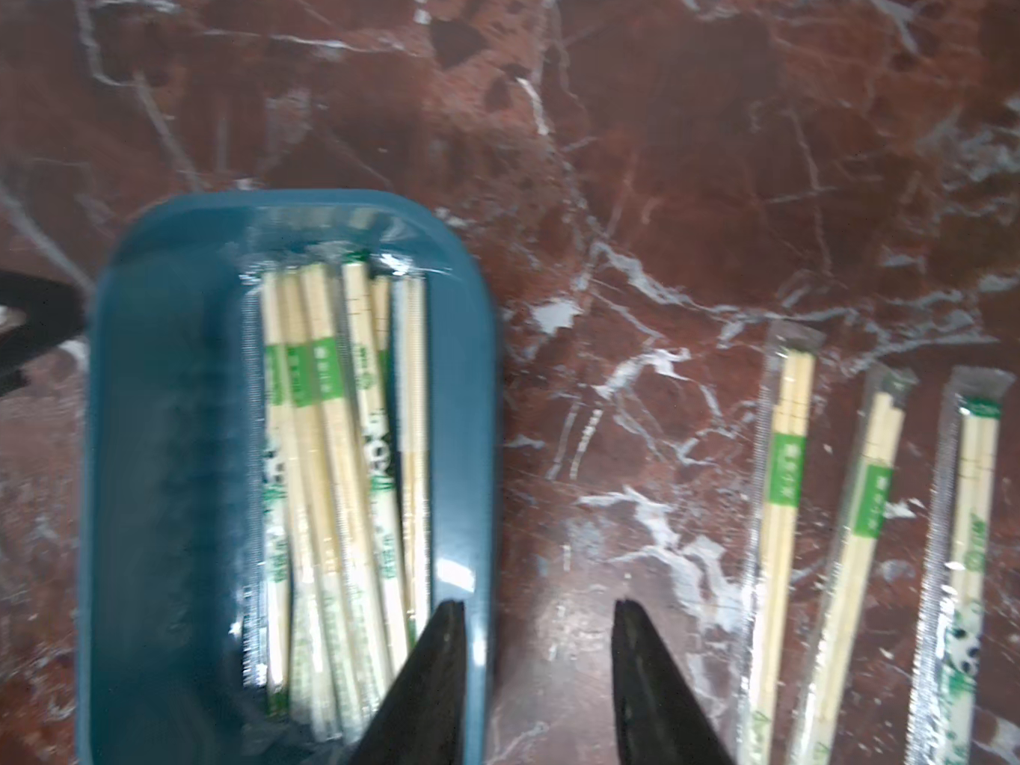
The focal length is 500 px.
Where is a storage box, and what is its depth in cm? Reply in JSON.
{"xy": [161, 427], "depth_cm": 22.7}
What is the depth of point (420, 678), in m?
0.074
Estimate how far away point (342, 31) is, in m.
0.252
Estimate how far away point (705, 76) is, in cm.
21.9
